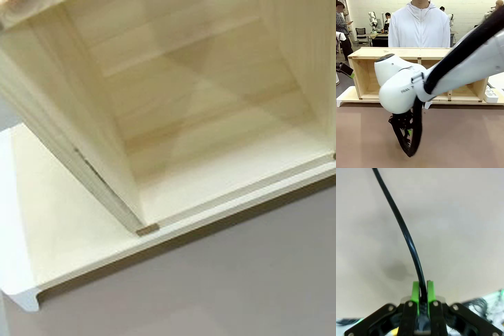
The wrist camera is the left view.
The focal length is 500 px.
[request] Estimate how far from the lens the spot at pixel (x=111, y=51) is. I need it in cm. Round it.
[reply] 51 cm
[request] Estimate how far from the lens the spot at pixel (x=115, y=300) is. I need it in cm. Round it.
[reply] 50 cm
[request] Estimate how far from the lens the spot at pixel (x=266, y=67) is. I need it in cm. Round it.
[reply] 49 cm
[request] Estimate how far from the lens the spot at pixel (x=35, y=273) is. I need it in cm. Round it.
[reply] 48 cm
